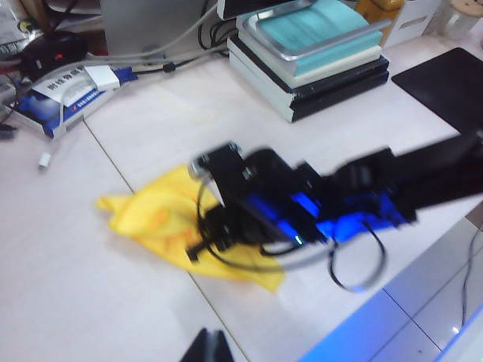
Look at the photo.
The distance from the fingertips to the rag near (152, 213) is 403 mm.
